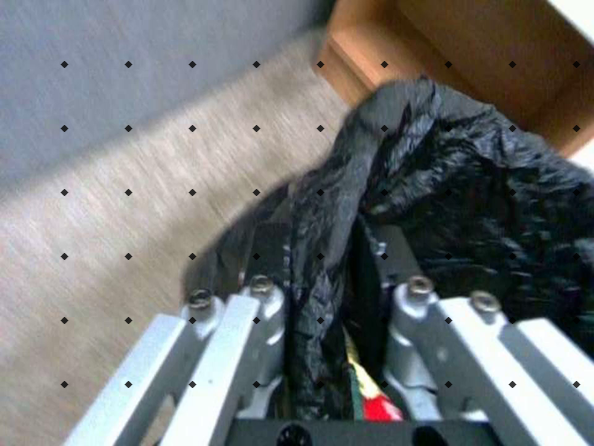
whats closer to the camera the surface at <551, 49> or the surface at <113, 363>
Of the surface at <551, 49> and the surface at <113, 363>, the lower depth value goes to the surface at <113, 363>.
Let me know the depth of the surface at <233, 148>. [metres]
From the lens, the surface at <233, 148> is about 0.475 m away.
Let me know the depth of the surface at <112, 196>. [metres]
Seen from the camera, the surface at <112, 196> lies at a depth of 0.373 m.
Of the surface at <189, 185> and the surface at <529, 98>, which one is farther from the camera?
As for the surface at <529, 98> and the surface at <189, 185>, the farther away is the surface at <529, 98>.
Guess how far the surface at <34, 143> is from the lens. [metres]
From the lens, the surface at <34, 143> is about 0.291 m away.
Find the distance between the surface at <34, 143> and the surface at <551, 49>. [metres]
The real-world distance between the surface at <34, 143> and the surface at <551, 49> is approximately 0.865 m.
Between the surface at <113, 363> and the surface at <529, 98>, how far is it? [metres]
Straight-line distance, the surface at <529, 98> to the surface at <113, 363>: 0.858 m.
